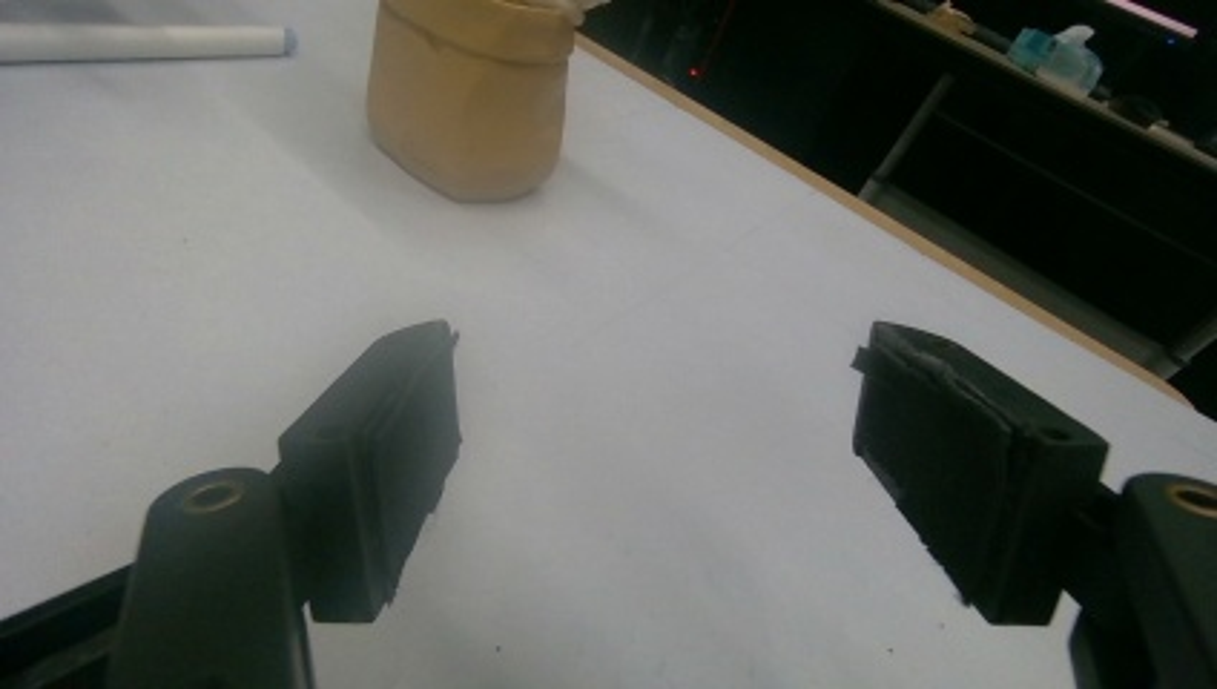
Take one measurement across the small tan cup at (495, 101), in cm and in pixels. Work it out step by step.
Actual size ≈ 7.9 cm
Endpoints: (368, 87), (565, 110)
Size in pixels = √((565 - 368)² + (110 - 87)²) = 198 px
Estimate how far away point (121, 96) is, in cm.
23.2
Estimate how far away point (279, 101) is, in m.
0.27
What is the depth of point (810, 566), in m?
0.18
